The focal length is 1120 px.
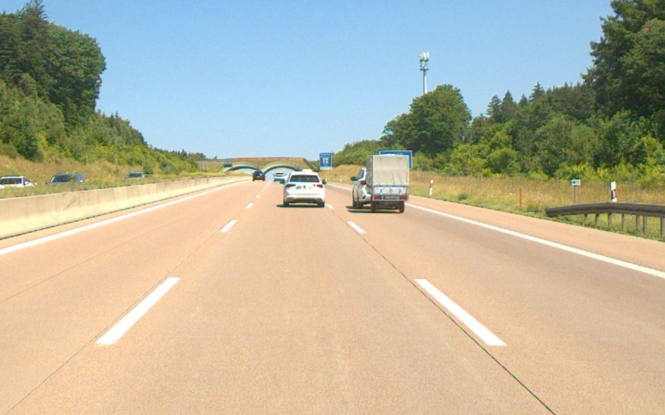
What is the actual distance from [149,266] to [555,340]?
8439mm

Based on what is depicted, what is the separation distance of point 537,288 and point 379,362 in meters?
5.92

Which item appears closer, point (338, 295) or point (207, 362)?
point (207, 362)

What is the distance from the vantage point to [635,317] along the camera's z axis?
1184 centimetres

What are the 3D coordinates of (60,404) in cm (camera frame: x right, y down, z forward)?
(-176, 121, 725)

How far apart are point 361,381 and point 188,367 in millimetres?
1404

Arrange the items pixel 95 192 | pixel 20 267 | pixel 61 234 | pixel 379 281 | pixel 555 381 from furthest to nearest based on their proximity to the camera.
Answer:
pixel 95 192, pixel 61 234, pixel 20 267, pixel 379 281, pixel 555 381

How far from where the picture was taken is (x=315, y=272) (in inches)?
655

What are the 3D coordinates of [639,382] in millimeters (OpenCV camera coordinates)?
(2212, 1204, 8142)

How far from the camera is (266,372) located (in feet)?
27.6

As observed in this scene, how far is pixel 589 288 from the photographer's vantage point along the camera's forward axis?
1457cm

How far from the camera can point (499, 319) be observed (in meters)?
11.5

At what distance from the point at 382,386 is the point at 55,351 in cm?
300

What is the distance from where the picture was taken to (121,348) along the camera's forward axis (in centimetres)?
947

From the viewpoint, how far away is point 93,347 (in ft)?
31.4

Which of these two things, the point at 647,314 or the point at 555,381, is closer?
the point at 555,381

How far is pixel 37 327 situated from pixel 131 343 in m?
1.51

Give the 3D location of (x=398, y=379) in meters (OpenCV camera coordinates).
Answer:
(0.48, 1.19, 8.18)

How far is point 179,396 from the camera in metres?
7.49

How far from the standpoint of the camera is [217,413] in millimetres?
7002

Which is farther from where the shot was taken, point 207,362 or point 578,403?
point 207,362

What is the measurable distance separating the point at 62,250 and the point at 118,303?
835 centimetres

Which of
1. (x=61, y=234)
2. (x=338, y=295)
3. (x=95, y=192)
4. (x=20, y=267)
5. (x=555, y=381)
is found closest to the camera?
(x=555, y=381)
